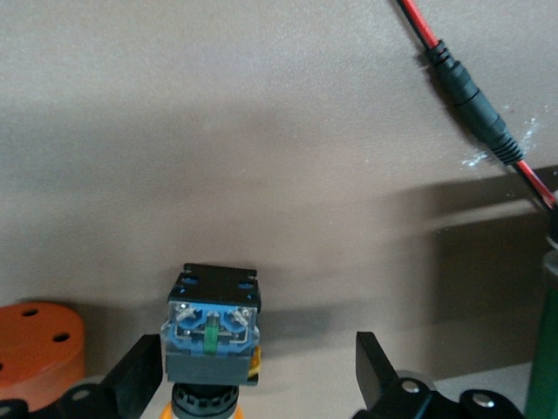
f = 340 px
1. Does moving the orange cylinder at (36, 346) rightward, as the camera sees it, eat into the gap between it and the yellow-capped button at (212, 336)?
Yes
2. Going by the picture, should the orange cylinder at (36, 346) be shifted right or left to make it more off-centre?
Left
